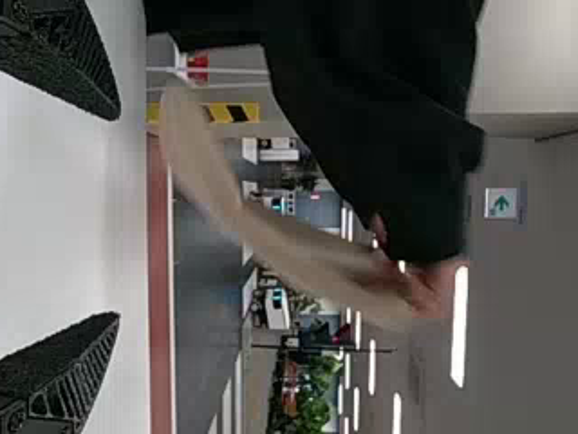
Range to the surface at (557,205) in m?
~2.61m

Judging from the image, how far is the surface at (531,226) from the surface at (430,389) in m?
~3.07m

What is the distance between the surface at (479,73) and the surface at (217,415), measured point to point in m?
~4.21m

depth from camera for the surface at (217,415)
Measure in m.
~4.39m

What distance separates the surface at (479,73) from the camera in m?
~2.02m

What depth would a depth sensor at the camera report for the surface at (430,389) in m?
~5.08m

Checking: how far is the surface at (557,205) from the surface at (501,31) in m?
~1.25m

